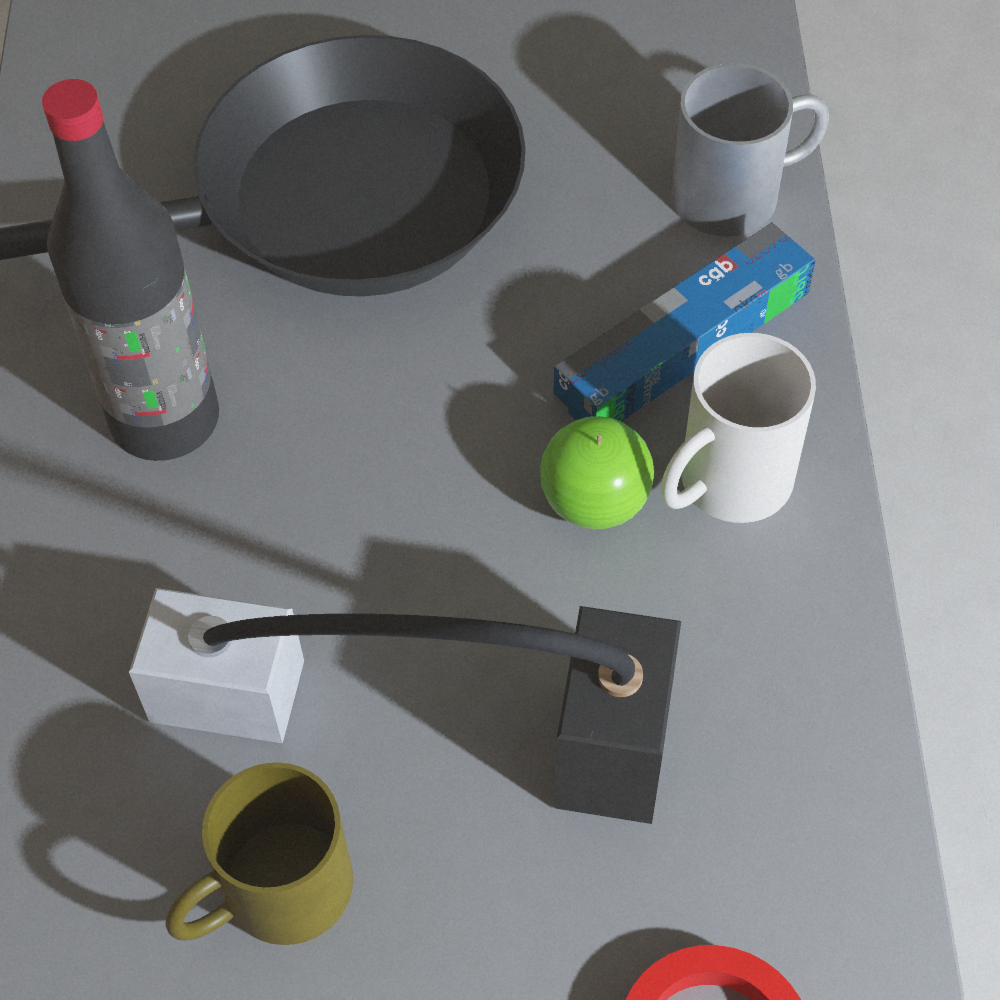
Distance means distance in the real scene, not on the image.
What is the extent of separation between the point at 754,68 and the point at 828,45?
3.851 feet

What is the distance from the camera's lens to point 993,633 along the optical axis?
191.3 centimetres

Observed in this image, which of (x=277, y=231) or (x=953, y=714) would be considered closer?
(x=277, y=231)

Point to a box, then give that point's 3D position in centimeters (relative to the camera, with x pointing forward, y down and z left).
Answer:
(683, 327), at (122.3, -11.7, -12.4)

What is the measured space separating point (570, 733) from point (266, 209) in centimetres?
52.4

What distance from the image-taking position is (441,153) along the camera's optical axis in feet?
4.45

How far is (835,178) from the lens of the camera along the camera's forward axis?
2.26 metres

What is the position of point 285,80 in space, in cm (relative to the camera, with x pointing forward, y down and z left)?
(136.3, -31.7, 16.2)

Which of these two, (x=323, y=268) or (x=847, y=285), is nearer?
(x=323, y=268)

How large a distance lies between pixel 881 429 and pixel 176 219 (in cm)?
103.1

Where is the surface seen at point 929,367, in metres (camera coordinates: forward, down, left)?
(2.099, -0.154, -0.500)

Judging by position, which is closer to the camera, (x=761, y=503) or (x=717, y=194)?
(x=761, y=503)

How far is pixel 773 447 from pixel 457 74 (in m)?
0.43

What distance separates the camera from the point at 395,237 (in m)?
1.31

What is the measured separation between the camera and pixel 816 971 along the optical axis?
1.03 meters

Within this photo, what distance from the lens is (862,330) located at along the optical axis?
6.985ft

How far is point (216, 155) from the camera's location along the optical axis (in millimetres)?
1324

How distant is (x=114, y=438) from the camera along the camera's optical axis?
1221 millimetres
